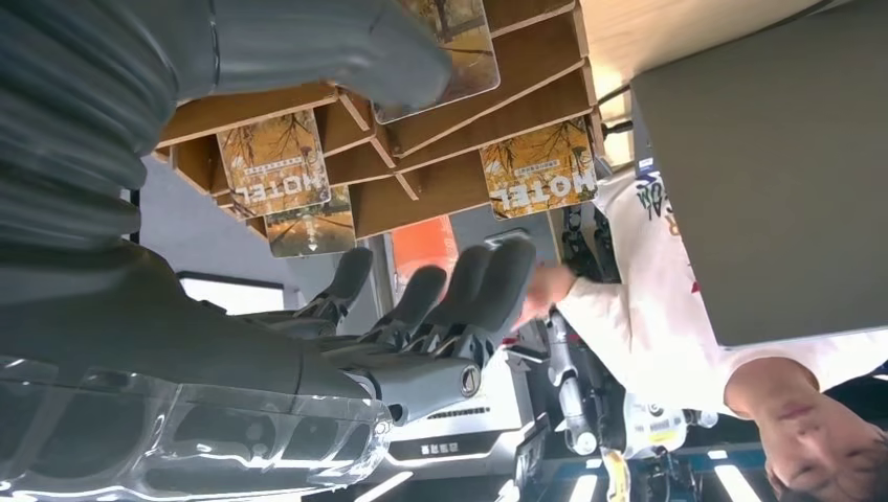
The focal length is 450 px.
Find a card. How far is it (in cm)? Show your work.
Location: (537, 164)
Edge pixels: (487, 181), (592, 157)
Apparent span = sqrt((592 - 487)**2 + (181 - 157)**2) = 108 px
Real span ~ 5.3 cm
Distance from the camera = focal length * real span / apparent span = 450 * 5.3 / 108 = 22.1 cm
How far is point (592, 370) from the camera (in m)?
2.010
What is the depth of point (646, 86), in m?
0.386
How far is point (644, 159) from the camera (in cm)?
56.1
